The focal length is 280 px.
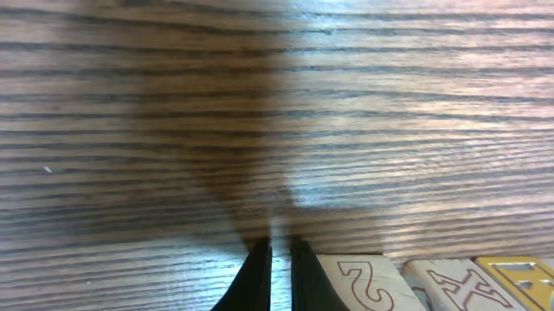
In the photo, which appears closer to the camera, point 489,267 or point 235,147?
point 235,147

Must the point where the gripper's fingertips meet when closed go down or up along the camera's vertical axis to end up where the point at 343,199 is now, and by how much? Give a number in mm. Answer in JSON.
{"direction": "up", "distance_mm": 20}

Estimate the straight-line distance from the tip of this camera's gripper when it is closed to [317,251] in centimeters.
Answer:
1.6

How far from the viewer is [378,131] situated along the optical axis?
3.36 inches

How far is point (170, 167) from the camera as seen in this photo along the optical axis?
80mm

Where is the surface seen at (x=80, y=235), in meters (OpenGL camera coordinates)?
(-0.060, -0.024, -0.084)

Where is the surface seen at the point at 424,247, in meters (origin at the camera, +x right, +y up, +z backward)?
(0.056, -0.035, -0.107)

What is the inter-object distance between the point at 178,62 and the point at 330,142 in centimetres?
4.7

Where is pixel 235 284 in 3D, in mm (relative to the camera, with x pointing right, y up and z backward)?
(-10, -30, -65)

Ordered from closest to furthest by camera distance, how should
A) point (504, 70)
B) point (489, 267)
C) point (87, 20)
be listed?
point (87, 20), point (504, 70), point (489, 267)

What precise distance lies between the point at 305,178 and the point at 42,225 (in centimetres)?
7.9

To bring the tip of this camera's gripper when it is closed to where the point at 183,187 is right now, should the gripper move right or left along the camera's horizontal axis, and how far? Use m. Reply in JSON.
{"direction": "left", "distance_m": 0.027}

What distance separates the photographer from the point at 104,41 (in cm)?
6.6

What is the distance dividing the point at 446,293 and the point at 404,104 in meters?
0.065

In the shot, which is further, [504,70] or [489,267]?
[489,267]

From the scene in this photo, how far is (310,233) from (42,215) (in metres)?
0.081

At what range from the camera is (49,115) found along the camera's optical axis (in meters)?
0.070

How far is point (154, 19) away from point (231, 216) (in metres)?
0.058

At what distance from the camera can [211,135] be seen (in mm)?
78

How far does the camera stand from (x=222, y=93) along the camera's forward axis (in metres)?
0.074

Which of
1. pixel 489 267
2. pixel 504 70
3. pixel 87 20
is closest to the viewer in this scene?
pixel 87 20

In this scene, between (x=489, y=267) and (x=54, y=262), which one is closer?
(x=54, y=262)

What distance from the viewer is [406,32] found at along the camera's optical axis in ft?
0.247

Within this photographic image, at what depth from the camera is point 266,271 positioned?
77 mm

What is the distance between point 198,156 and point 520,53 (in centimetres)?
9.9

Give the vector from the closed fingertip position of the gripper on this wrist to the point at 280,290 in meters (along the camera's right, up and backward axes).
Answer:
(0.002, -0.017, -0.009)

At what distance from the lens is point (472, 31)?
78mm
